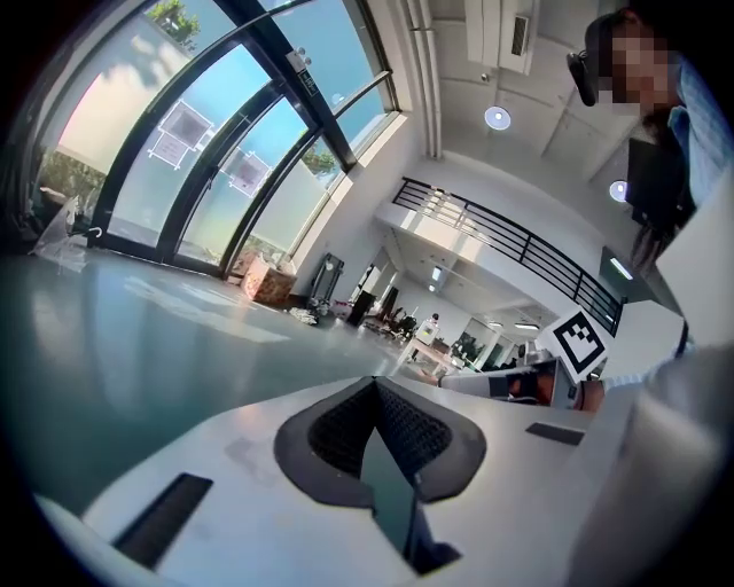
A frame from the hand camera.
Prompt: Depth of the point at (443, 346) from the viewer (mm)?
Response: 7209 mm.

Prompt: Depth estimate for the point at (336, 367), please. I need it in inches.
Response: 71.5 in.

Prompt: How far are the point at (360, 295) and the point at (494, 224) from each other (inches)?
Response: 151.9 in.

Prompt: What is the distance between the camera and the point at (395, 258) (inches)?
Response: 267.8 in.

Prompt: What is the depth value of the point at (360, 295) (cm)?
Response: 506.1 cm.

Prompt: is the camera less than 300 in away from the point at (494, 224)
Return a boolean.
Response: True

